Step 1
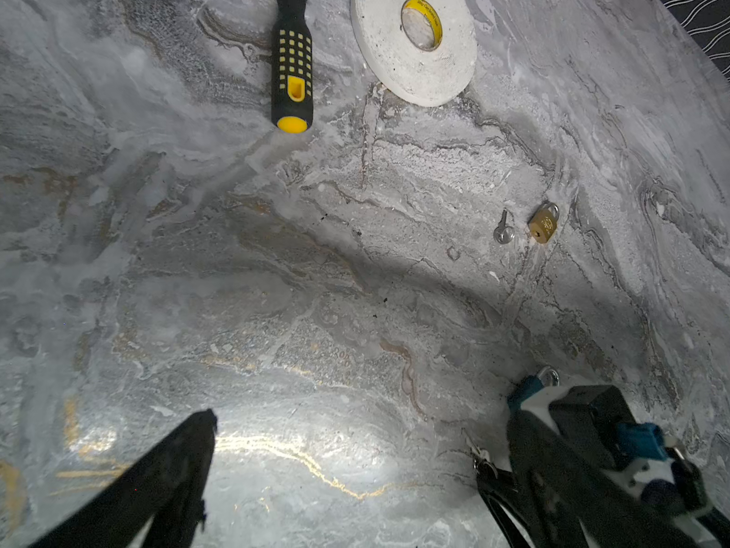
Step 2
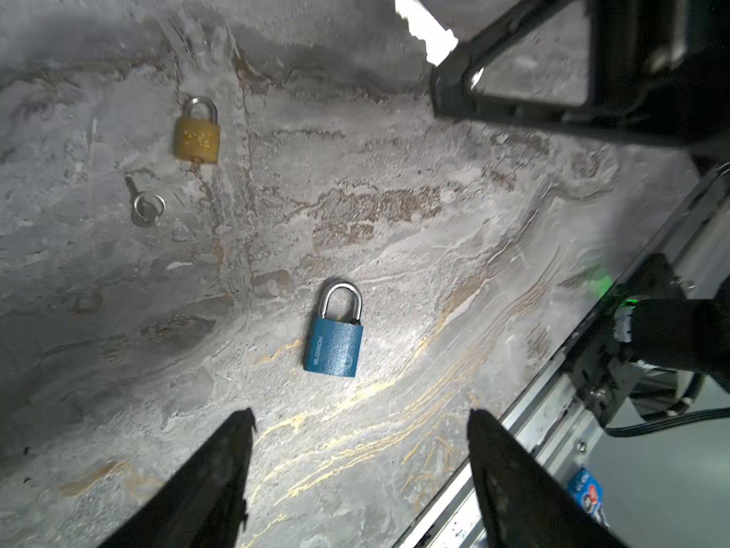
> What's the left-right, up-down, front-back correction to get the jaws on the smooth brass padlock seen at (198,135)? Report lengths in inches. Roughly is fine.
4 to the left; 3 up; 6 forward
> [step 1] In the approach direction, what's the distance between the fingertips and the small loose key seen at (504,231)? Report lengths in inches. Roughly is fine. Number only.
8
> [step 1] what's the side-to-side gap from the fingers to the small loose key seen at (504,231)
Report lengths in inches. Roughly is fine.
5 to the right
